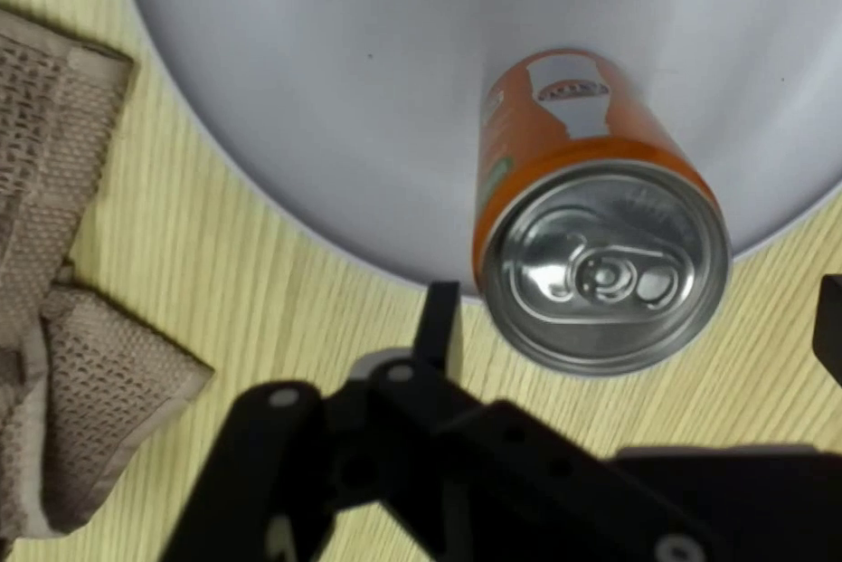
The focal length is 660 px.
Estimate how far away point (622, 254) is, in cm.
14.0
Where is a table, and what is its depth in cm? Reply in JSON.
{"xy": [229, 300], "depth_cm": 26.3}
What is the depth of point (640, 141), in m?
0.139
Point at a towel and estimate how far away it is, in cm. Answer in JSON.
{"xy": [12, 173], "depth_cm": 22.3}
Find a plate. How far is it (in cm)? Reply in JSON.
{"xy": [337, 110], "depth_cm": 22.9}
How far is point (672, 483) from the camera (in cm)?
8.7
